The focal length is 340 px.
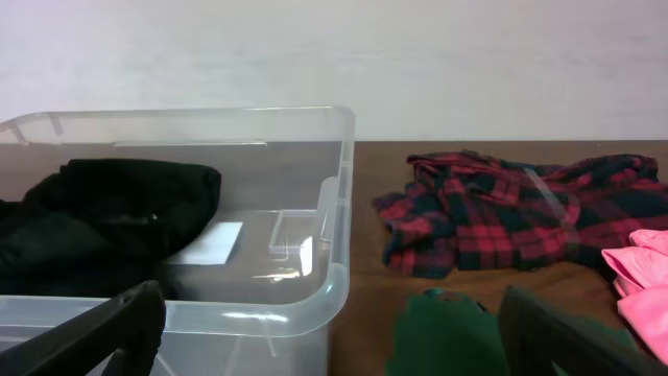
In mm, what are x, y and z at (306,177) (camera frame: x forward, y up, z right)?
(397, 11, -29)

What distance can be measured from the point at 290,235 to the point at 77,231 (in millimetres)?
197

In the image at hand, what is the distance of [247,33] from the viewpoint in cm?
54.2

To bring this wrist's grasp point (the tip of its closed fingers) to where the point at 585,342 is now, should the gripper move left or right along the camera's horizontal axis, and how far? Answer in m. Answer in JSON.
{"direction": "right", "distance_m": 0.049}

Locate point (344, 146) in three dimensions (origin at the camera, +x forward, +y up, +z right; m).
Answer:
(0.266, 0.031, 0.011)

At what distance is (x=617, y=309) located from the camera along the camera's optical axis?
28.0cm

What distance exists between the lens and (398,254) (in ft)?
1.122

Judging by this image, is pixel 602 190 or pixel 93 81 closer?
pixel 602 190

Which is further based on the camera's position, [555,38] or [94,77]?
[94,77]

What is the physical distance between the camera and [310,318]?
134mm

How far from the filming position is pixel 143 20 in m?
0.544

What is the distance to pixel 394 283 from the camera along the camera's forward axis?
0.319 meters

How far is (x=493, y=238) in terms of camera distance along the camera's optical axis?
0.320 metres

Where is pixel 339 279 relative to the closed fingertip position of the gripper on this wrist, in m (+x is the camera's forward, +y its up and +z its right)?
(0.052, -0.005, 0.004)

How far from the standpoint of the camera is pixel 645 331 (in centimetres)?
25.0

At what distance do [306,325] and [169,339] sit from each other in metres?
0.064

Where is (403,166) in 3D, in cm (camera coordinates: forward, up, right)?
(52.3, 3.1, 11.2)

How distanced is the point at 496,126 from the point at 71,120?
620mm

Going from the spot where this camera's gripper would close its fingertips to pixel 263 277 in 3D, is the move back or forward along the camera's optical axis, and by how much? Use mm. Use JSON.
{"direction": "forward", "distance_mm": 235}

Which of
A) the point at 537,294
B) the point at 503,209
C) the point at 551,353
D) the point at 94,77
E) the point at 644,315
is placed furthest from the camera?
the point at 94,77

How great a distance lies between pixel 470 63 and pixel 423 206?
29.1 centimetres

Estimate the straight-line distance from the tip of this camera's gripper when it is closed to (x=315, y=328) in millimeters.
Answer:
45

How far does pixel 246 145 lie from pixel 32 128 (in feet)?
0.791

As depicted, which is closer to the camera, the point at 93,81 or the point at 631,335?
the point at 631,335

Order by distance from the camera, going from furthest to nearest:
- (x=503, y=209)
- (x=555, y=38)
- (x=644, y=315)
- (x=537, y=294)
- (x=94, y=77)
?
(x=94, y=77) > (x=555, y=38) > (x=503, y=209) > (x=537, y=294) > (x=644, y=315)

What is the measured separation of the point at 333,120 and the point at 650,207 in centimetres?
33.2

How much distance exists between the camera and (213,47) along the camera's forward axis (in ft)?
1.825
